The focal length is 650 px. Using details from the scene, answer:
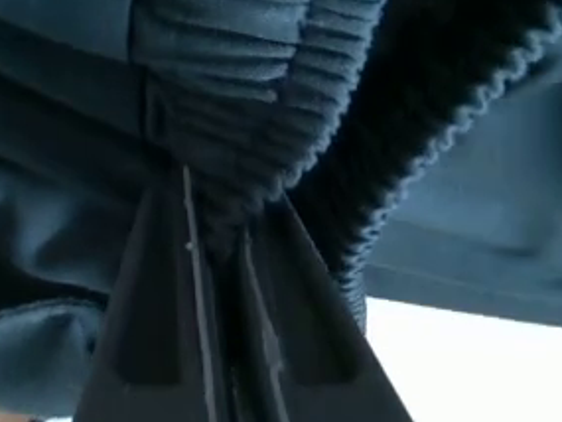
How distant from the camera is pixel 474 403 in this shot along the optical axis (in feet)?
4.71

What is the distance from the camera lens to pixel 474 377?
1446 mm

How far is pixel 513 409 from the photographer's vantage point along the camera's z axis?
1.47 metres

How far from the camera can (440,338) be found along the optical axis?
4.706 ft

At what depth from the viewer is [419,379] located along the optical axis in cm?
140.0

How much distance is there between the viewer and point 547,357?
151.4cm
